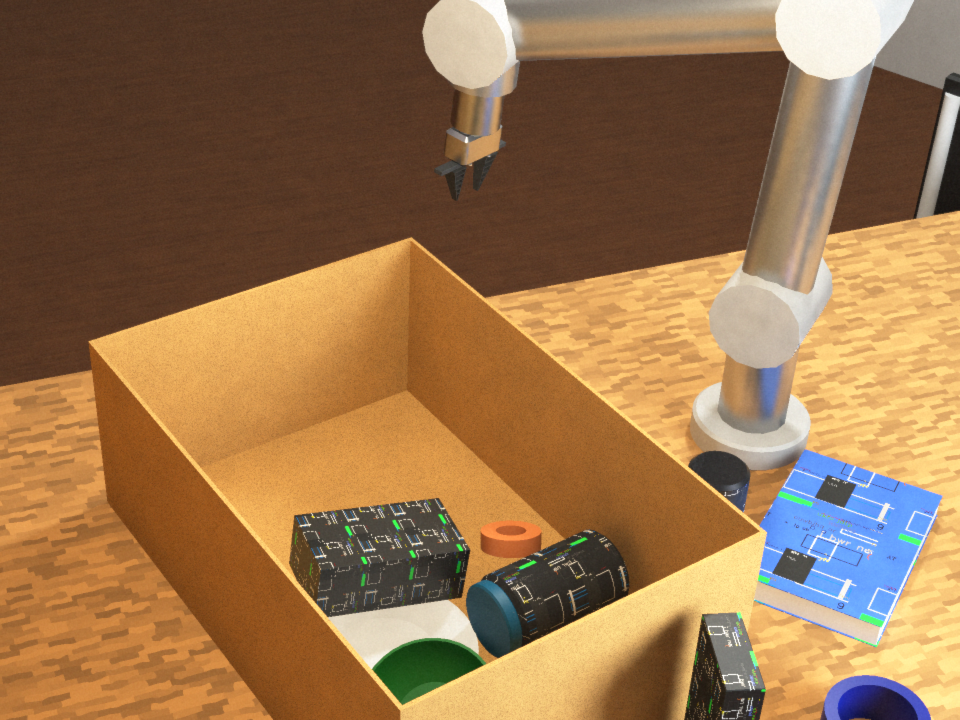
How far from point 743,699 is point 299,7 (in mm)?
3773

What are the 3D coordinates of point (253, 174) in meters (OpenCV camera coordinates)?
(-0.558, -0.457, 4.043)

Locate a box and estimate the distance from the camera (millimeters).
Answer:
(379, 556), 1645 millimeters

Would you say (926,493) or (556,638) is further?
(926,493)

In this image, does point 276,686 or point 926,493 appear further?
point 926,493

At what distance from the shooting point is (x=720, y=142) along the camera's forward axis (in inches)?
168.68

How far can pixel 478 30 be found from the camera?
71.10 inches

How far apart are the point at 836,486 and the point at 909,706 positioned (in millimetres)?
343

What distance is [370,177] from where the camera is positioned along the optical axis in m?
4.056

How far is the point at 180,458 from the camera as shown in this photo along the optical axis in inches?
61.96

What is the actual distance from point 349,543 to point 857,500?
58.9 cm

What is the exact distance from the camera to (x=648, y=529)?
1664 mm

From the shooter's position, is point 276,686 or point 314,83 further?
point 314,83

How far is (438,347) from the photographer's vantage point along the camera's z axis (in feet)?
6.290

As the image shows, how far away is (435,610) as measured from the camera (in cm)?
169.6

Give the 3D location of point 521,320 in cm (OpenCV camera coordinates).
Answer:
(5.5, -5.2, 215.9)

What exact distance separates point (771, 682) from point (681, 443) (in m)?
0.385

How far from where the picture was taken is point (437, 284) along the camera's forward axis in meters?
1.872
